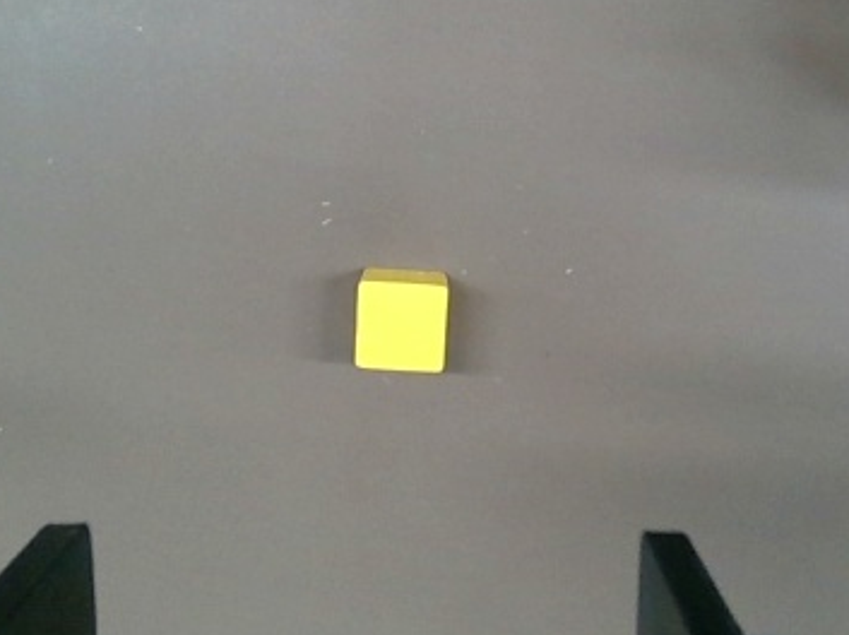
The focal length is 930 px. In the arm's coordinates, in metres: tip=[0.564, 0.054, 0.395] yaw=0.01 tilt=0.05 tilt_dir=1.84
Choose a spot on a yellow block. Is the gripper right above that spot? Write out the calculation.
Yellow block: pixel (400, 306)
Going straight down, the gripper lands at: (420, 273)
Offset right in the image ≈ -0.010 m
Offset up in the image ≈ -0.016 m
Image right, in the arm's axes = (cos(yaw), sin(yaw)) = (cos(0.01), sin(0.01)) = (1.000, 0.010)
Image up, in the arm's axes = (-sin(yaw), cos(yaw)) = (-0.010, 1.000)
Move = offset right * image right + offset up * image up = -0.010 * (1.000, 0.010) + (-0.016) * (-0.010, 1.000) = (-0.010, -0.016) m
Target = tip + move = (0.564, 0.054) + (-0.010, -0.016) = (0.554, 0.038) m
Length of the move = sqrt((-0.010)^2 + (-0.016)^2) = 0.019 m
Lined up (within 0.02 m)? 0.019 < 0.02, so yes
